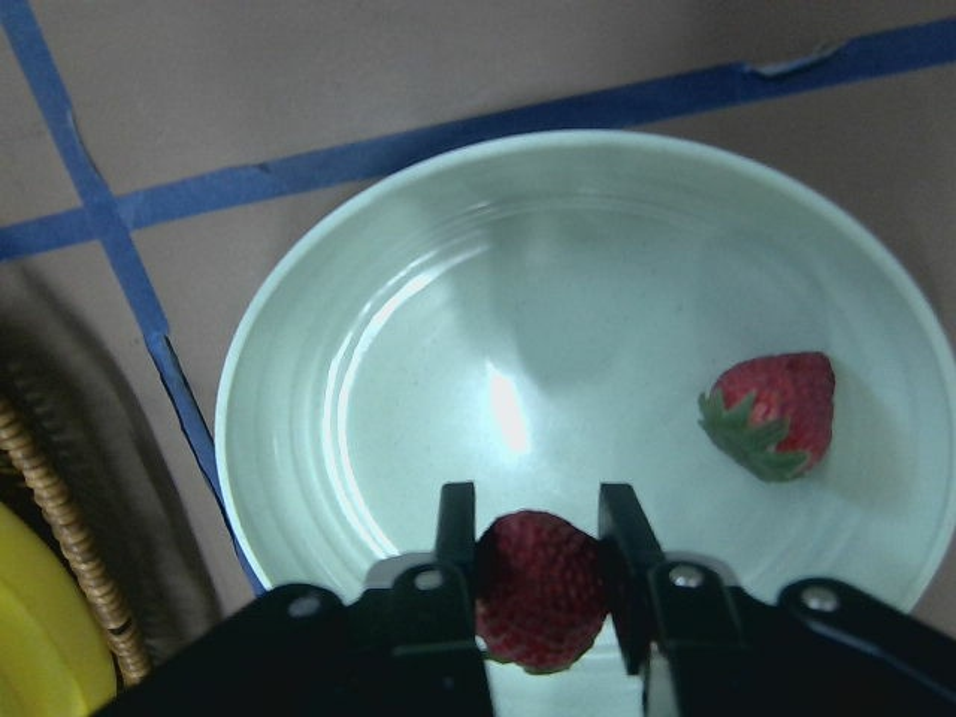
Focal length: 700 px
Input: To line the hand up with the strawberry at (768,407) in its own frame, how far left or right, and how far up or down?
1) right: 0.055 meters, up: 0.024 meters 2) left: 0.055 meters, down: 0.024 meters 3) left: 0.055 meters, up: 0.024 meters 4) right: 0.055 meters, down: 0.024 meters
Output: 1)
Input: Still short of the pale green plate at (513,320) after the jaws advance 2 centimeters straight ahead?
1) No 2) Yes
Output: 2)
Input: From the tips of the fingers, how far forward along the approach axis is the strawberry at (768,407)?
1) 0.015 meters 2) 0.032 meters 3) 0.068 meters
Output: 1)
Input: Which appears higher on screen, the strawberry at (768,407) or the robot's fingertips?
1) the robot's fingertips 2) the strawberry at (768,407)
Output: 2)
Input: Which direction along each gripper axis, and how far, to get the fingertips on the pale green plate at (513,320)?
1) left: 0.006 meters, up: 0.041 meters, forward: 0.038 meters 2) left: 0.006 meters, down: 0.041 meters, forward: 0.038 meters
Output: 1)
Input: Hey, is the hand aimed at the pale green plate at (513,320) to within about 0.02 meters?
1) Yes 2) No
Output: 2)
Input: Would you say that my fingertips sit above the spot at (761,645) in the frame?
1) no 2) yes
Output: 2)
